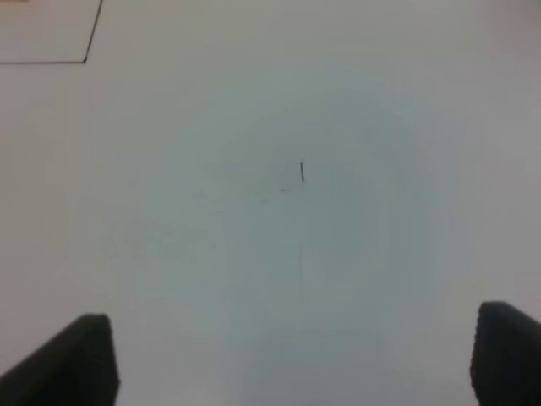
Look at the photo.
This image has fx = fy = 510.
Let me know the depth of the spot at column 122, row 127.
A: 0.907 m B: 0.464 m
B
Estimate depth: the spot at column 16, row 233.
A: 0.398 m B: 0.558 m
A
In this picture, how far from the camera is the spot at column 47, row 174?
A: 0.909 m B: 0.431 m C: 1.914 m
B
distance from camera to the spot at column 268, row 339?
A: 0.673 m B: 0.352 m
B
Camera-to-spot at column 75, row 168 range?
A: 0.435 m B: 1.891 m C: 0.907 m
A
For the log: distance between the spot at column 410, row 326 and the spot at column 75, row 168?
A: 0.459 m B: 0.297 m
B
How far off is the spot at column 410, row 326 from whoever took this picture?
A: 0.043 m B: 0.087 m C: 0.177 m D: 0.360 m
D
